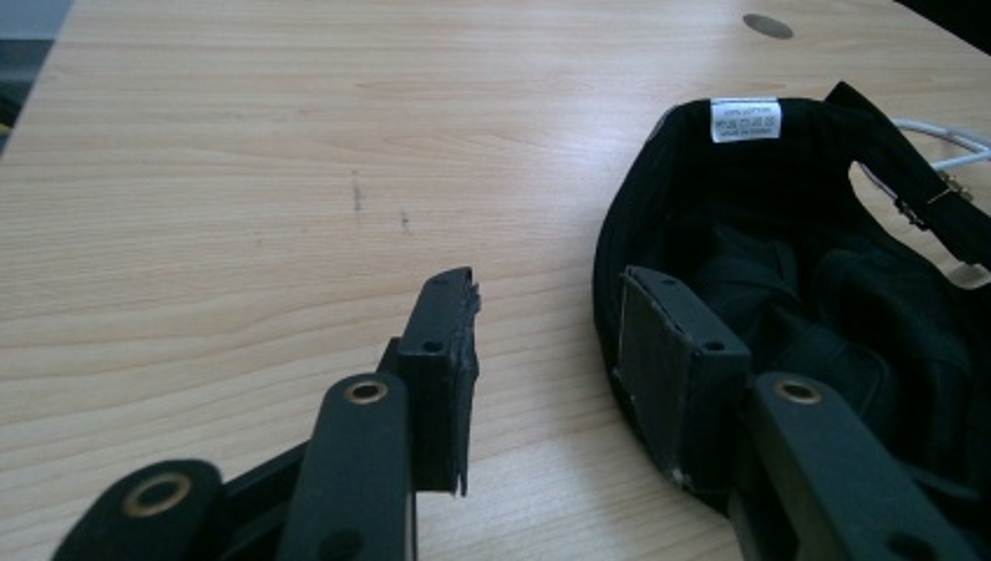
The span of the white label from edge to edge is 0.7 inches.
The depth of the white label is 8.8 inches.
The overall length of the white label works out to 1.2 inches.
